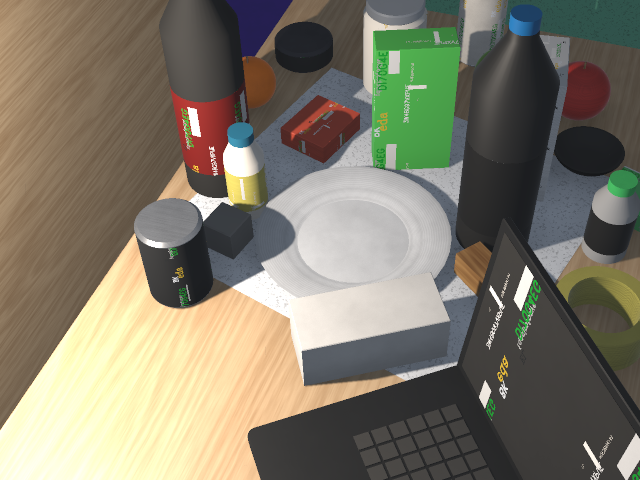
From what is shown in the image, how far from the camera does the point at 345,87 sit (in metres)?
1.32

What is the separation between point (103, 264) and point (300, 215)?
0.56 m

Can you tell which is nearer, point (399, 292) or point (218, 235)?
point (399, 292)

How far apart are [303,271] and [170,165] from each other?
72.6 cm

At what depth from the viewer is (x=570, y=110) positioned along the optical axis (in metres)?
1.22

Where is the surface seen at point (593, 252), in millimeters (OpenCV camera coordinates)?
(318, 15, 1078)

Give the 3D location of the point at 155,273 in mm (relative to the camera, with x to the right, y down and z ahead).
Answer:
(-180, 37, 1014)

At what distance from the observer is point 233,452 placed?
0.93 m

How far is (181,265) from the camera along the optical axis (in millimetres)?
1002

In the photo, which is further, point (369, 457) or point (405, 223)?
point (405, 223)

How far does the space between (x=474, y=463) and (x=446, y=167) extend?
1.413ft

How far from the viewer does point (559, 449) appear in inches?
31.58

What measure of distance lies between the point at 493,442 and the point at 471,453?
0.03 m

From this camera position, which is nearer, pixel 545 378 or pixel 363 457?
pixel 545 378

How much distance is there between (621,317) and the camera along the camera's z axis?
3.378 ft

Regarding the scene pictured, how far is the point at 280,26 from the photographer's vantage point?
1422 mm

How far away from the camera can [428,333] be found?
0.96 meters
